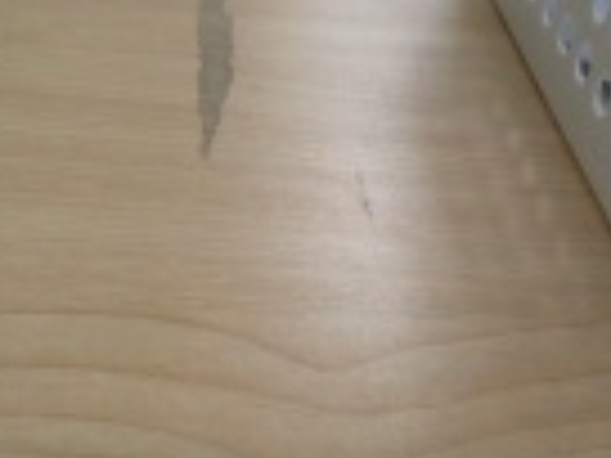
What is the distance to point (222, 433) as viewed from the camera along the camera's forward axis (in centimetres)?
15.9

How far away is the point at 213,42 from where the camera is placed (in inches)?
10.49

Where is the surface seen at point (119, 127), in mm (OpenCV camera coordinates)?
(-42, -23, 228)

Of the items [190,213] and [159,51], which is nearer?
[190,213]

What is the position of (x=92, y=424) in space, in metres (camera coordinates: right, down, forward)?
(-0.034, 0.032, 0.157)

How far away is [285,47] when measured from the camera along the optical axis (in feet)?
0.89

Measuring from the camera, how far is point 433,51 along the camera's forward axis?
0.916 feet

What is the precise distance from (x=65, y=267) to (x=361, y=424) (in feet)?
0.21

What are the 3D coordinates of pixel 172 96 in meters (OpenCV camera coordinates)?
(-0.032, -0.031, 0.241)

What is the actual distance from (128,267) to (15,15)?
10.5 centimetres

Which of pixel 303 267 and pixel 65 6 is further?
pixel 65 6

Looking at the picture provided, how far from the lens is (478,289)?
7.77 inches

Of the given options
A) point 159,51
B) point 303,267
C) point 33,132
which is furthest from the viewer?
point 159,51

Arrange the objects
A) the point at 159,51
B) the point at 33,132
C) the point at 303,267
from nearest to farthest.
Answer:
the point at 303,267 → the point at 33,132 → the point at 159,51

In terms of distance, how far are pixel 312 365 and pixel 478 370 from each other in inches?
1.23

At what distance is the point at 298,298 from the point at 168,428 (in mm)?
41

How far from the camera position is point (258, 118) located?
0.781ft

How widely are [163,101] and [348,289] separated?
0.250 feet

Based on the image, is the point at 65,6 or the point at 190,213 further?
the point at 65,6

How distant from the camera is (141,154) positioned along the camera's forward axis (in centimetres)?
22.0

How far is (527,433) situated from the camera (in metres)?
0.17

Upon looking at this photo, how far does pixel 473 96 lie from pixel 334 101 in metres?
0.04

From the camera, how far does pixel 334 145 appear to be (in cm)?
23.4
